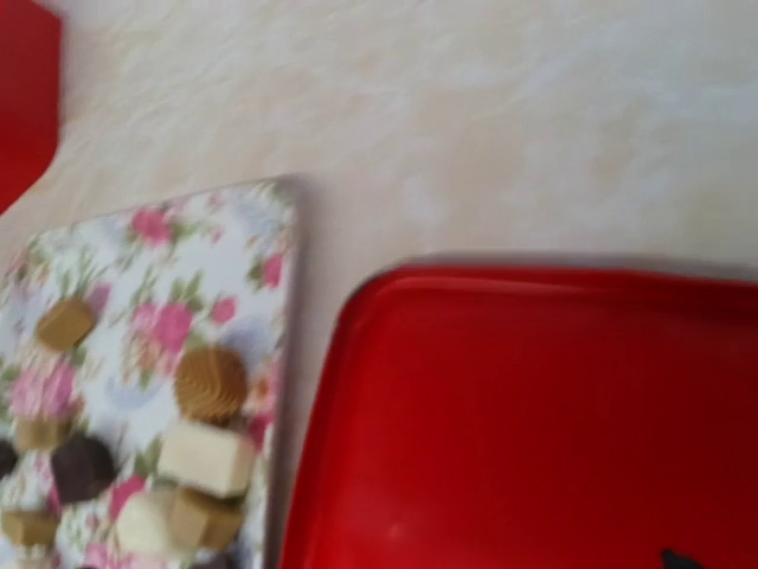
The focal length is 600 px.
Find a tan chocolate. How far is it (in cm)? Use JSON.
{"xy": [66, 323], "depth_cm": 28.0}
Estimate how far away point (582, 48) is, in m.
0.21
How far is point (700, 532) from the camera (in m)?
0.15
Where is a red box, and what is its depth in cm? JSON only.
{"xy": [30, 30], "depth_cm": 39.4}
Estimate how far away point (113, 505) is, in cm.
24.8
